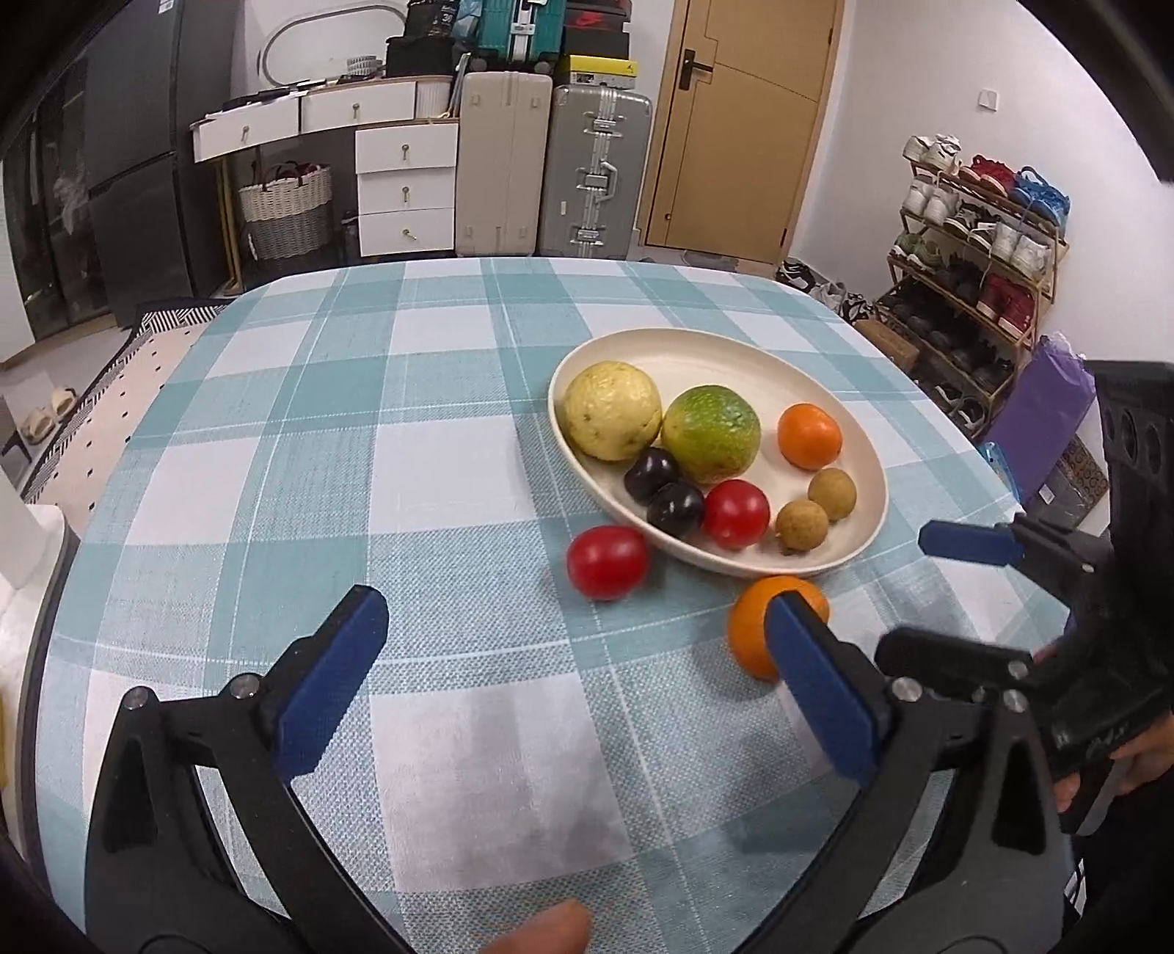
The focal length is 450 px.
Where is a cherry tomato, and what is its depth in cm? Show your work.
Pixel: (605, 558)
Edge pixels: (566, 562), (648, 562)
Apparent span = 648 - 566 = 82 px
Real span ≈ 3.0 cm
Depth = focal length · real span / apparent span = 450 · 3.0 / 82 = 16.5 cm
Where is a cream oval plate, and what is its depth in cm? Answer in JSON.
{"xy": [679, 359], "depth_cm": 30.1}
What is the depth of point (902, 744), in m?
0.048
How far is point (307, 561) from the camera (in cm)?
16.6
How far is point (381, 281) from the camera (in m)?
0.376
